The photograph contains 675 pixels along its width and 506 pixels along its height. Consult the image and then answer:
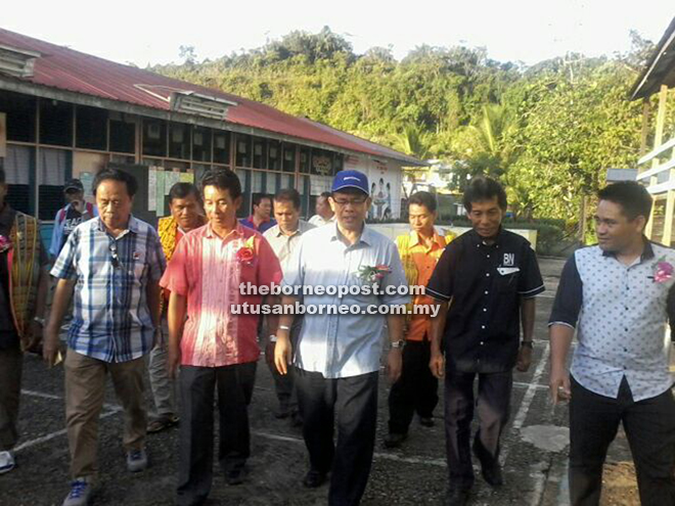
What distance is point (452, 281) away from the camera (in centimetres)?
368

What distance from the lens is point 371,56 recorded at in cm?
6344

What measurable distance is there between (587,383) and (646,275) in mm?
562

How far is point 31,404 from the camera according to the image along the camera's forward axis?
4.94 metres

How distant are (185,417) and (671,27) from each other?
16.0 ft

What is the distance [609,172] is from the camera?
8180 mm

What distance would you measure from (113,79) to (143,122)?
5.94 feet

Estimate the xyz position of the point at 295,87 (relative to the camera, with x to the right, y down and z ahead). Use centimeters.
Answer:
(-336, -1313, 4972)

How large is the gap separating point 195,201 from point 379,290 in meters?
1.62

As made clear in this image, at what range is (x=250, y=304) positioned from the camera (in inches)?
140

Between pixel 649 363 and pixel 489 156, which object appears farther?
pixel 489 156

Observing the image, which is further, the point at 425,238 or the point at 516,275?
the point at 425,238

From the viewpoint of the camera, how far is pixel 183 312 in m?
3.54

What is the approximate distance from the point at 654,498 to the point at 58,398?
14.3 feet

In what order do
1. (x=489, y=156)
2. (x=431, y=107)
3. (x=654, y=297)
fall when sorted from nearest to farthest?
(x=654, y=297), (x=489, y=156), (x=431, y=107)

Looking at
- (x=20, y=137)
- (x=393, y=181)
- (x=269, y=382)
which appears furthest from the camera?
(x=393, y=181)

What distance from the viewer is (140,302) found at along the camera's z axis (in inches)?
143

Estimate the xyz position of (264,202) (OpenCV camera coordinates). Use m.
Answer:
(-0.81, -0.56, 6.95)

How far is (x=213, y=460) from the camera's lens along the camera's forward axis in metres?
3.82

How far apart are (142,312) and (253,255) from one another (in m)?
0.74

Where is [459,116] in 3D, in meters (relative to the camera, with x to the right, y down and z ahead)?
(9.32, -10.45, 47.81)

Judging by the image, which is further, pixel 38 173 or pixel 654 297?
pixel 38 173

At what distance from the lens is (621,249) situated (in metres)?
2.84
